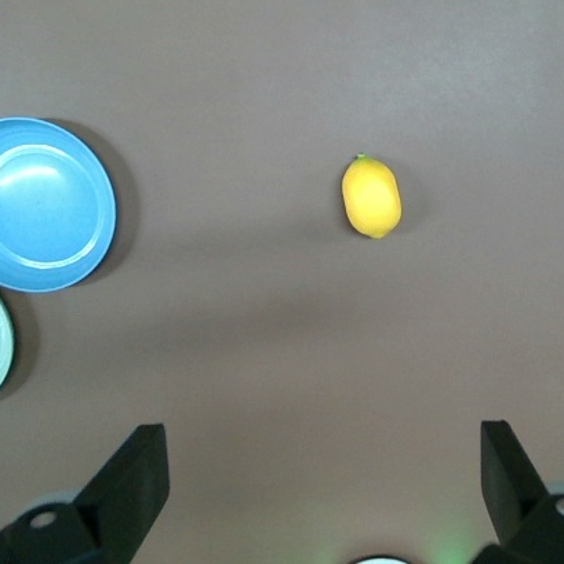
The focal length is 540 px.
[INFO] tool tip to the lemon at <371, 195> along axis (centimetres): 40.0
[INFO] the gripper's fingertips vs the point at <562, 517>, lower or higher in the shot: higher
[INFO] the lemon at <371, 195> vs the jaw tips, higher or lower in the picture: higher
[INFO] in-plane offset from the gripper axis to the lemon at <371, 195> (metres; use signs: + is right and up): [+0.026, +0.055]
